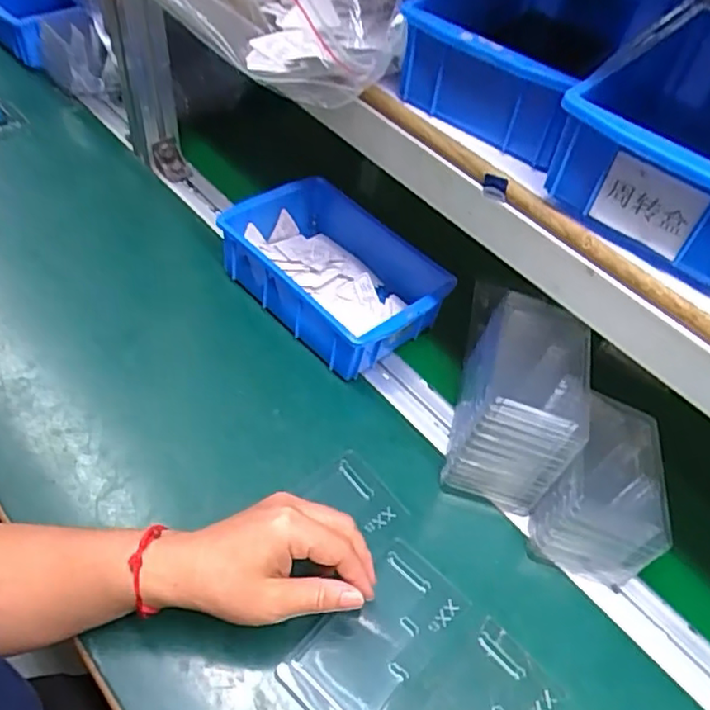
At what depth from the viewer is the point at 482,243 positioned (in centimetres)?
43.9

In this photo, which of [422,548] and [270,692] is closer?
[270,692]

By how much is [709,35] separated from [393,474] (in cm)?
38.2

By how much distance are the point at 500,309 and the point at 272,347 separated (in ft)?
0.688

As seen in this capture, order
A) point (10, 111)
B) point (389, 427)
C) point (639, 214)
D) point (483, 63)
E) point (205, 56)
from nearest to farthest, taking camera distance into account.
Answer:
point (639, 214) < point (483, 63) < point (389, 427) < point (205, 56) < point (10, 111)

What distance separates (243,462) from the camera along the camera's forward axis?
0.520 metres

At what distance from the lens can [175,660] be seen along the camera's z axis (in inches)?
16.61

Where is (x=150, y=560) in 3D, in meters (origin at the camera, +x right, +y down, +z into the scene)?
(-0.123, 0.124, 0.384)

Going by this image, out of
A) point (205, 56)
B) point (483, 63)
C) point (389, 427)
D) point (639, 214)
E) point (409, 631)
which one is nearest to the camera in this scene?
point (639, 214)

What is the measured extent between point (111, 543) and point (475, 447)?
256 millimetres

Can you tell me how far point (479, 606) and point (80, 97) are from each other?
0.756 metres

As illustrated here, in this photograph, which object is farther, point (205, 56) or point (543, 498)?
point (205, 56)

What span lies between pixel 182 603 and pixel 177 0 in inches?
16.11

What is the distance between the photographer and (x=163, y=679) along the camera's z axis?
41.3 centimetres

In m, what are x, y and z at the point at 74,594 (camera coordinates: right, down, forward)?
(-0.169, 0.144, 0.384)

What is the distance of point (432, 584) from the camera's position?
461mm

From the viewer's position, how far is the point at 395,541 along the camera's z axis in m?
0.483

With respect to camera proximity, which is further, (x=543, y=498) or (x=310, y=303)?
(x=310, y=303)

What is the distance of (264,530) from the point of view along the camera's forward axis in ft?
1.244

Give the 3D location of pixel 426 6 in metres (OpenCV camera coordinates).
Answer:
(0.046, -0.226, 0.413)

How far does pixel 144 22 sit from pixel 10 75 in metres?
0.367

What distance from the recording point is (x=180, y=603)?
379mm

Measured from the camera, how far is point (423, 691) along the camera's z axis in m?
0.424
